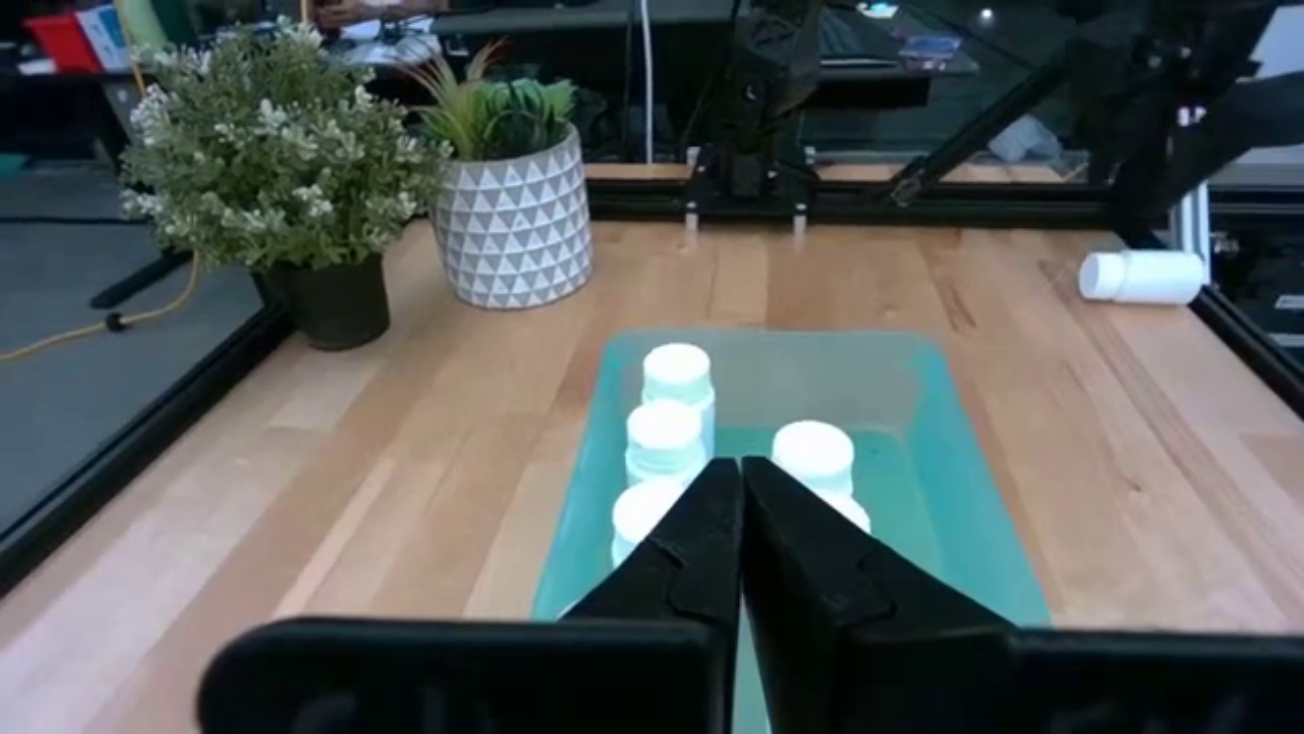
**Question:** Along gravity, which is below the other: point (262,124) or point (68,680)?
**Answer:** Point (68,680)

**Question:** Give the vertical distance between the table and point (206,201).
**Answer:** 14.2cm

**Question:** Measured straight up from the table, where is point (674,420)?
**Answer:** 7.1cm

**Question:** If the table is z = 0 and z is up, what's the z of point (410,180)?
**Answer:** 12.8cm

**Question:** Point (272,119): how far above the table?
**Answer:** 18.3cm

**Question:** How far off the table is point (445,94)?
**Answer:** 17.0cm

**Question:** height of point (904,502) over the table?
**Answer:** 0.0cm

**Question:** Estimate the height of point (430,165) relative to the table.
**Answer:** 12.9cm

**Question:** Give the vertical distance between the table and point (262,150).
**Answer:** 16.7cm

